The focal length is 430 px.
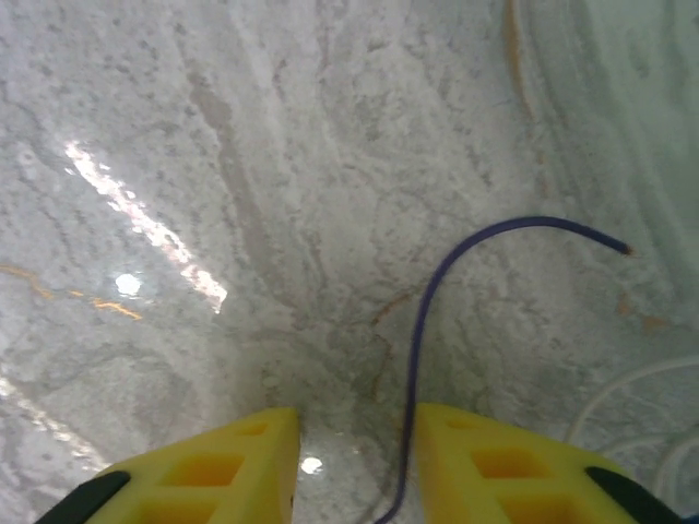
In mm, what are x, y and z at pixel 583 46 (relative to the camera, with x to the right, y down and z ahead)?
(43, -40, 77)

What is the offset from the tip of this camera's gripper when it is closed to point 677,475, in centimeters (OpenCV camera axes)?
(7.4, 1.4, 0.4)

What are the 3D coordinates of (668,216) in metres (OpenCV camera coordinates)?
(0.063, -0.009, 0.084)

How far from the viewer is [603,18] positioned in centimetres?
7.6

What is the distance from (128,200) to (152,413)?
0.151 feet

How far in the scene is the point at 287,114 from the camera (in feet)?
0.260

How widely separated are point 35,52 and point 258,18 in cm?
4.1

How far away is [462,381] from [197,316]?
0.058m

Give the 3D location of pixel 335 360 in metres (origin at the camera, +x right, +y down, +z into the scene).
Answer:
(-0.003, 0.021, 0.090)

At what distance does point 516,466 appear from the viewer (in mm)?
71

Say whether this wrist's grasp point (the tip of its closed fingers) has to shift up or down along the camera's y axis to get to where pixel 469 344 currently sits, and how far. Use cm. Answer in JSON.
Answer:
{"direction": "up", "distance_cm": 1.8}

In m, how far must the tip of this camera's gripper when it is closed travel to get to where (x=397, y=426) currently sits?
0.009

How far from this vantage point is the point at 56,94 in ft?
0.255

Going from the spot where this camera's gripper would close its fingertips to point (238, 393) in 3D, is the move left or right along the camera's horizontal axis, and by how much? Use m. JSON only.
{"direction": "left", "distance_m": 0.025}

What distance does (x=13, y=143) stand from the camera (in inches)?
3.13

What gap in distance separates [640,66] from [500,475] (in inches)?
3.08

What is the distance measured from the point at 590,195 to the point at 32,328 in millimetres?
116

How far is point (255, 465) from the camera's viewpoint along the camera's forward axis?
66 mm

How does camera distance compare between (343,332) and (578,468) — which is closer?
(578,468)

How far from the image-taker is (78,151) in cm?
8.0

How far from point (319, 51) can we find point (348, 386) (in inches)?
2.63

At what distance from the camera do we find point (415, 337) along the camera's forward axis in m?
0.089

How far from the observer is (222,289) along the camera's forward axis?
0.284 feet
